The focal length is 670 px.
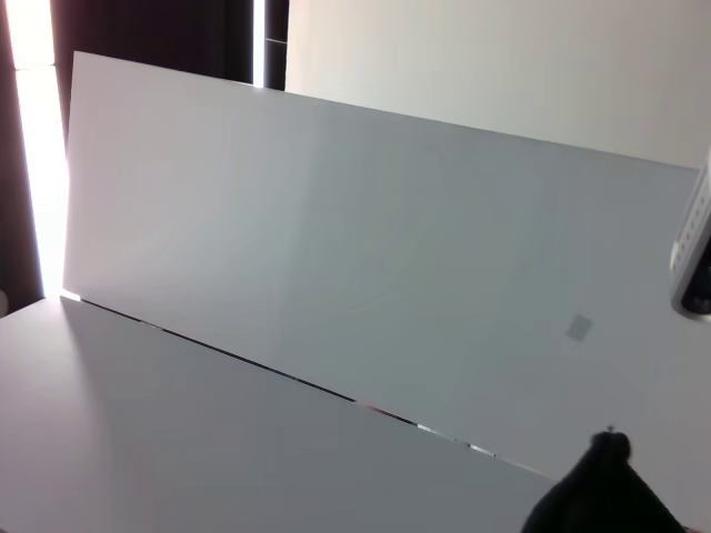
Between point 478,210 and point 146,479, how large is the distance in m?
0.464

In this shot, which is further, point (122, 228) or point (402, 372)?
point (122, 228)

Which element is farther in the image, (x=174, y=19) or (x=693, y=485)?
(x=174, y=19)

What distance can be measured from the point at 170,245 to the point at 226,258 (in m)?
0.096

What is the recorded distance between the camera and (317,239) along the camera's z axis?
852 millimetres

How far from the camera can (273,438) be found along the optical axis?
813 mm

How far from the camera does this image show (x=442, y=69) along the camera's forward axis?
126.9 cm

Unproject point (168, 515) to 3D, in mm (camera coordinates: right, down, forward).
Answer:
(-181, 249, 690)

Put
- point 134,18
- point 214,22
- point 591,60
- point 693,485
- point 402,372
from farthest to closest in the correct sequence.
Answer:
point 214,22 → point 134,18 → point 591,60 → point 402,372 → point 693,485

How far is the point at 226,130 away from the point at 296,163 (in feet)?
0.355

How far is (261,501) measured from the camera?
72.0 centimetres

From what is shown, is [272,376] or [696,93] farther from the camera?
[696,93]

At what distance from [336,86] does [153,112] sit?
614mm

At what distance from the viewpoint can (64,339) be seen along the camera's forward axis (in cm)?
97.2

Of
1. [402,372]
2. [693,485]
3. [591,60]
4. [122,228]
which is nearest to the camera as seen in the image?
[693,485]

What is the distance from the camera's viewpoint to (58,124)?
2538mm

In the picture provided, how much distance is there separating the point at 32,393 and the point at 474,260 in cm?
56.7

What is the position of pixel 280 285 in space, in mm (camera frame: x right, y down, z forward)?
(-90, 22, 897)

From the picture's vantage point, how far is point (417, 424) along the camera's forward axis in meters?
0.859

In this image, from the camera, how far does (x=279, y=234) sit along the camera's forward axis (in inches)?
34.47

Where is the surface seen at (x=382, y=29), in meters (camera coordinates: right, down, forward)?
(0.066, -0.458, 1.297)

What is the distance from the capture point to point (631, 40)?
1113mm

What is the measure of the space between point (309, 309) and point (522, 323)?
277mm
